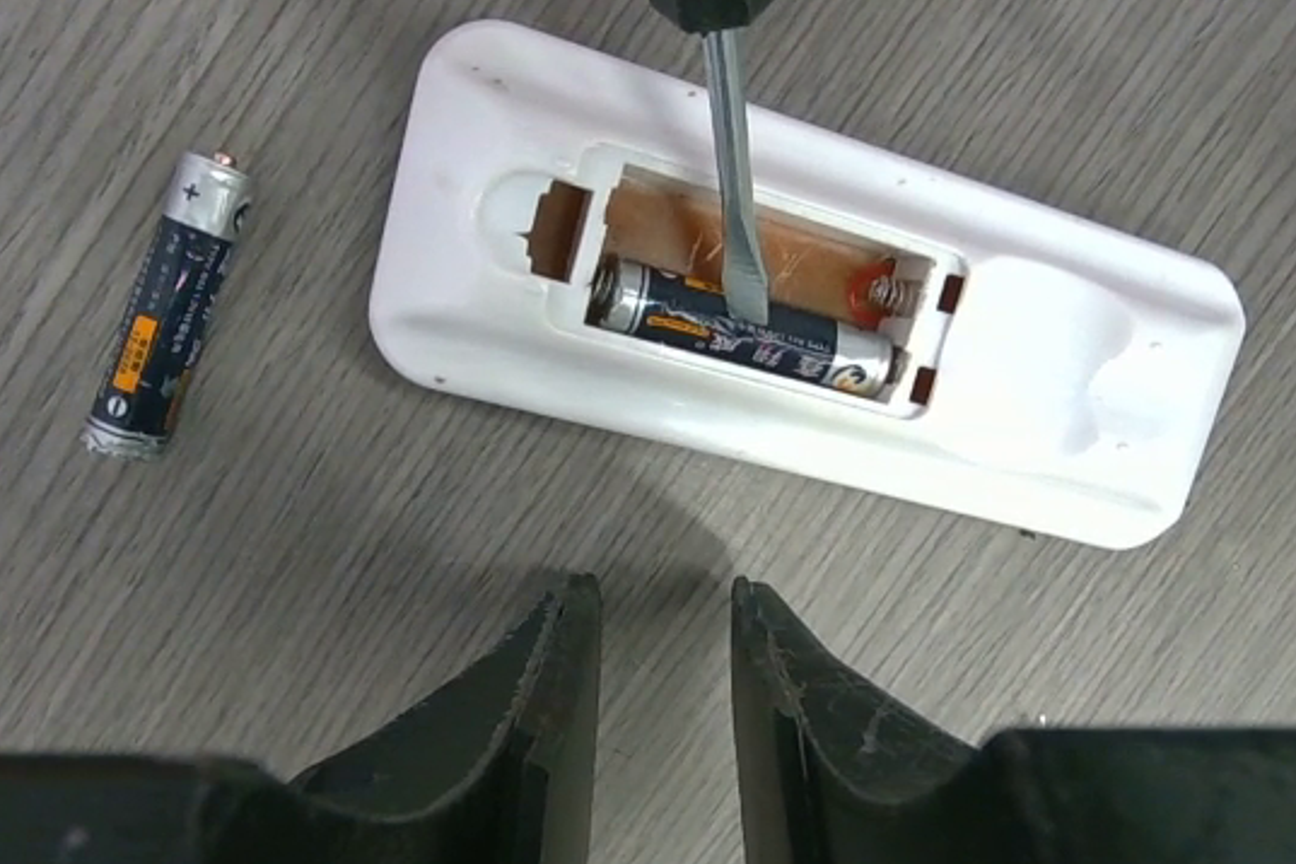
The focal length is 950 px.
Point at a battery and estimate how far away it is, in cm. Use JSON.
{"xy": [160, 336], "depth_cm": 12.4}
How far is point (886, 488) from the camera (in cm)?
15.0
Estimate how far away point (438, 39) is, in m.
0.122
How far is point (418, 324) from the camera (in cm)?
12.5
